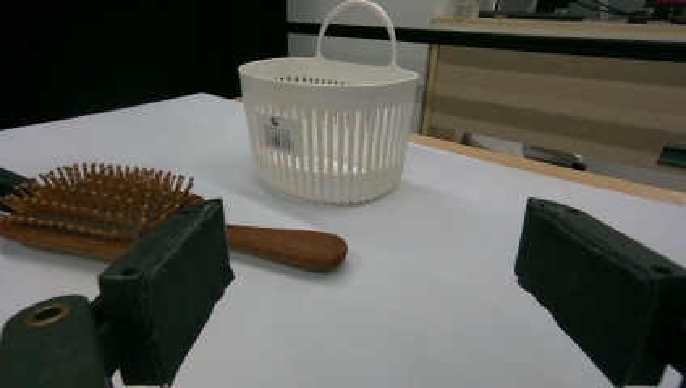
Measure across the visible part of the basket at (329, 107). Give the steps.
True span ≈ 15.5 cm
Opposite edges: (253, 152), (415, 73)
Apparent span = √((415 − 253)² + (152 − 73)²) = 180 px
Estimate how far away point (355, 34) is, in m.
1.21
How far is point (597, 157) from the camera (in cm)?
122.3
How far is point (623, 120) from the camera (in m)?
1.14
